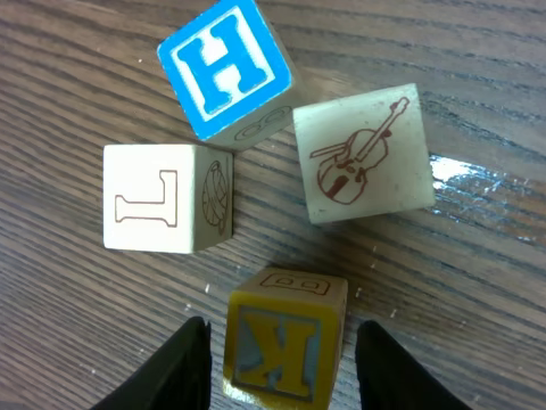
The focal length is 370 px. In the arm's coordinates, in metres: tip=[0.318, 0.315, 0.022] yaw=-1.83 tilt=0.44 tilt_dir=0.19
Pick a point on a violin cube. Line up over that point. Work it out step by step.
Violin cube: pixel (360, 131)
Spot straight below the gripper: (291, 339)
Offset right in the picture ≈ 0.017 m
Offset up in the picture ≈ 0.052 m
Picture right, in the arm's axes = (cos(yaw), sin(yaw)) = (cos(-1.83), sin(-1.83)) = (-0.256, -0.967)
Picture up, in the arm's axes = (-sin(yaw), cos(yaw)) = (0.967, -0.256)
Move = offset right × picture right + offset up × picture up = 0.017 × (-0.256, -0.967) + 0.052 × (0.967, -0.256) = (0.046, -0.030) m
Target = tip + move = (0.318, 0.315) + (0.046, -0.030) = (0.364, 0.285) m
Distance to move = √(0.046² + (-0.030)²) = 0.055 m
Lined up before the move (within 0.02 m)? 0.055 ≥ 0.02, so no
